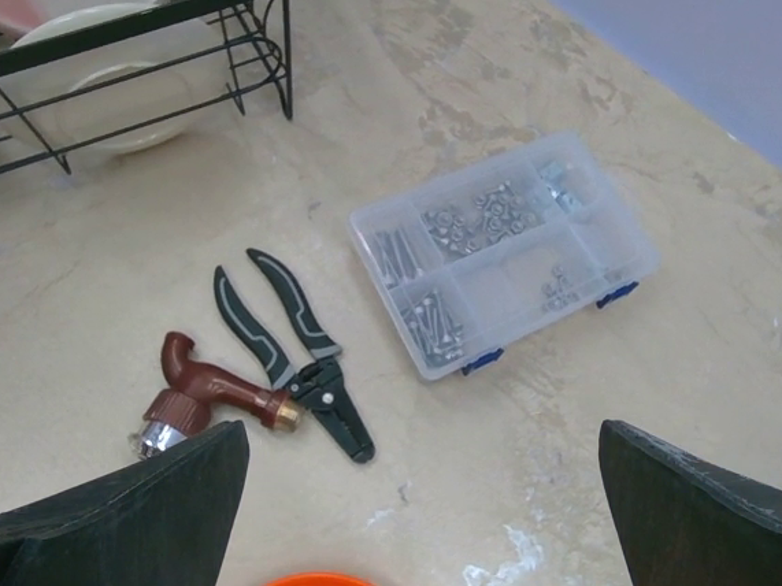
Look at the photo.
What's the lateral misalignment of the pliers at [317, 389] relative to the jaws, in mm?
74 millimeters left
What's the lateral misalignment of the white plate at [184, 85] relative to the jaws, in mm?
162 millimeters left
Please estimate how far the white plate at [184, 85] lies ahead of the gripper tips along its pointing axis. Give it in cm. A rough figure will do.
About 31 centimeters
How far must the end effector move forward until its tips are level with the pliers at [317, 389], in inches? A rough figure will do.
About 7 inches
